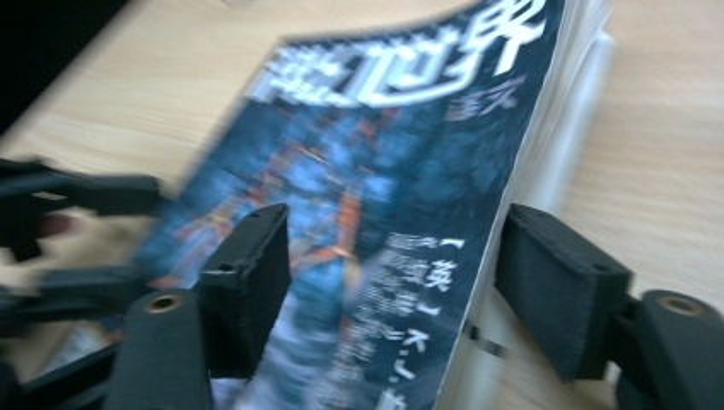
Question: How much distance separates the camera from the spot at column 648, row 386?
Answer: About 0.058 m from the camera.

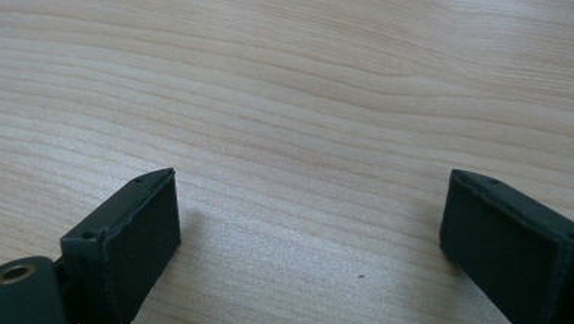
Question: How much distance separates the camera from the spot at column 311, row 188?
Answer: About 0.111 m from the camera.

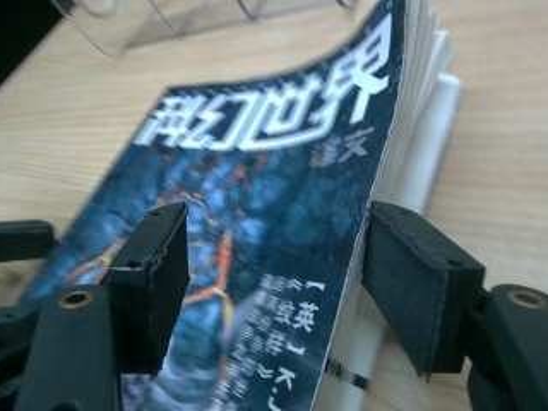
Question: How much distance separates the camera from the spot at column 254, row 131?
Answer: About 0.184 m from the camera.

